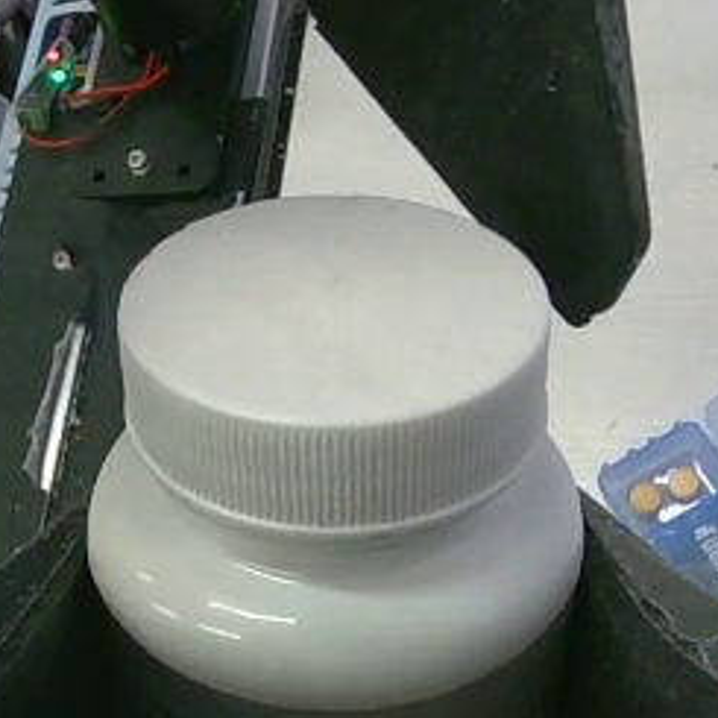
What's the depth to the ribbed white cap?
92mm.
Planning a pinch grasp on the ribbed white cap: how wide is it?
35mm.
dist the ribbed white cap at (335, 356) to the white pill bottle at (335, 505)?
12mm.
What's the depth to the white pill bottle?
89mm.
